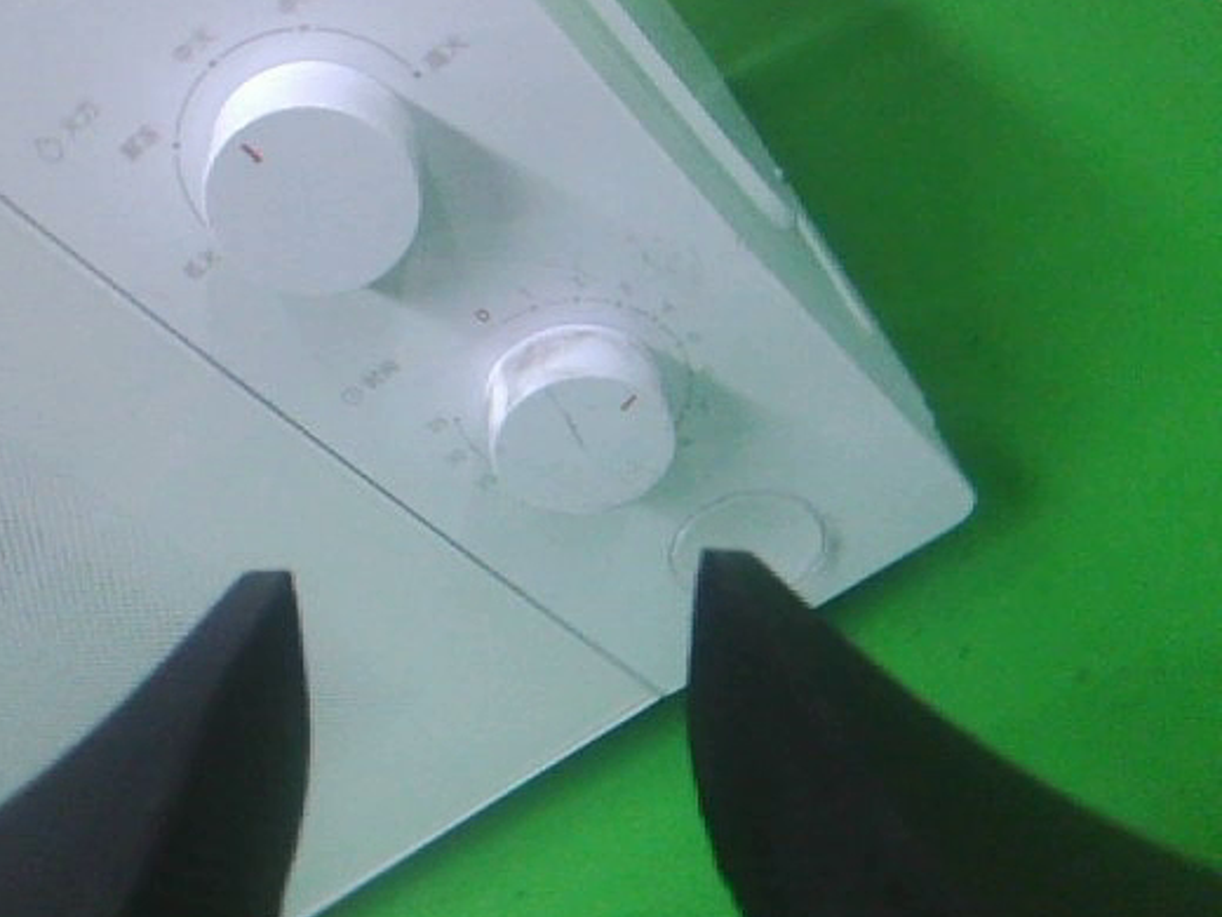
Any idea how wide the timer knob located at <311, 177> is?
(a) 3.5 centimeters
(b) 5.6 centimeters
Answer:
(a) 3.5 centimeters
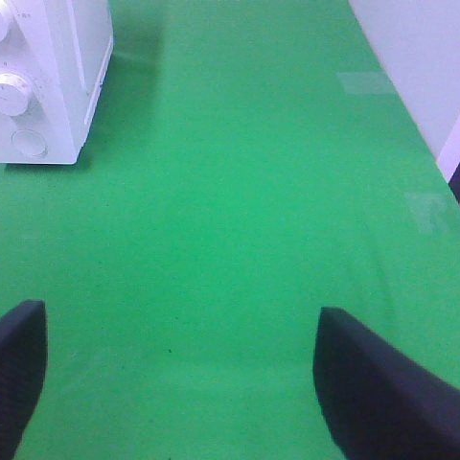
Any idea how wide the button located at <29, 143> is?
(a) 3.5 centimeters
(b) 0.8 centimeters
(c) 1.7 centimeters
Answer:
(a) 3.5 centimeters
